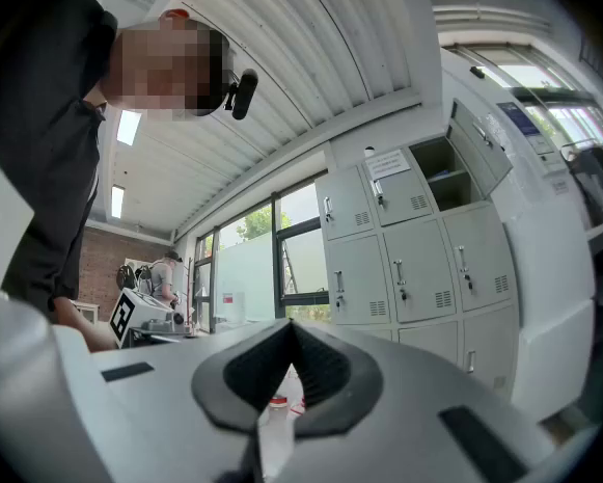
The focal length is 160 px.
From the lens, the spot at pixel (278, 102) is about 1.3 meters away.
Of the spot at pixel (165, 200) and the spot at pixel (429, 334), the camera is farther from the spot at pixel (165, 200).
For the spot at pixel (296, 189) versus the spot at pixel (219, 249), the deeper object is the spot at pixel (219, 249).
Measured in 3D, the distance from the spot at pixel (165, 200) to the spot at pixel (219, 249) is 1.4 meters.
The camera sees the spot at pixel (350, 239) at a depth of 0.8 meters.
Between the spot at pixel (331, 289) and the spot at pixel (278, 102), the distance is 1.8 meters.
